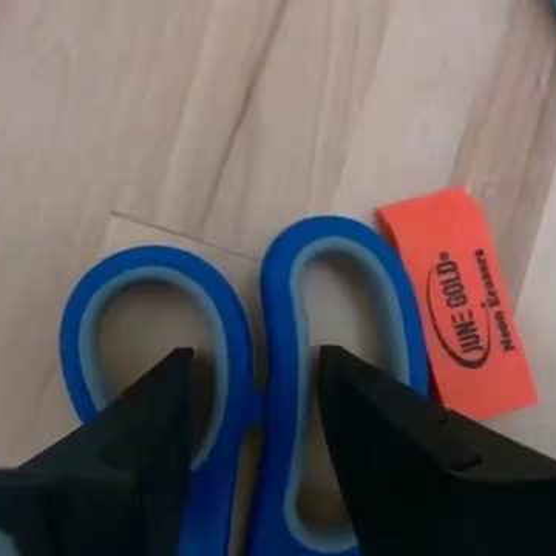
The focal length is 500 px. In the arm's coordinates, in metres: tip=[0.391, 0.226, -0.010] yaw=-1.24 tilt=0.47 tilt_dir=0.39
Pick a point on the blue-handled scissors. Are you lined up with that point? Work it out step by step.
Blue-handled scissors: at (243, 348)
Spot straight below the gripper: (253, 364)
Error right in the image ≈ -0.003 m
Error up in the image ≈ 0.004 m
Image right, in the arm's axes = (cos(yaw), sin(yaw)) = (cos(-1.24), sin(-1.24)) = (0.325, -0.946)
Image up, in the arm's axes = (-sin(yaw), cos(yaw)) = (0.946, 0.325)
Move = error right × image right + error up × image up = -0.003 × (0.325, -0.946) + 0.004 × (0.946, 0.325) = (0.003, 0.004) m
New position = tip + move = (0.391, 0.226) + (0.003, 0.004) = (0.394, 0.230) m
Length of the move = √(0.003² + 0.004²) = 0.005 m
Lined up (within 0.02 m)? 0.005 < 0.02, so yes
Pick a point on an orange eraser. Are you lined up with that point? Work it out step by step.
Orange eraser: at (467, 301)
Spot straight below the gripper: (253, 364)
Error right in the image ≈ 0.045 m
Error up in the image ≈ 0.013 m
Image right, in the arm's axes = (cos(yaw), sin(yaw)) = (cos(-1.24), sin(-1.24)) = (0.325, -0.946)
Image up, in the arm's axes = (-sin(yaw), cos(yaw)) = (0.946, 0.325)
Move = error right × image right + error up × image up = 0.045 × (0.325, -0.946) + 0.013 × (0.946, 0.325) = (0.027, -0.038) m
New position = tip + move = (0.391, 0.226) + (0.027, -0.038) = (0.418, 0.188) m
Length of the move = √(0.027² + (-0.038)²) = 0.047 m
Lined up (within 0.02 m)? 0.047 ≥ 0.02, so no
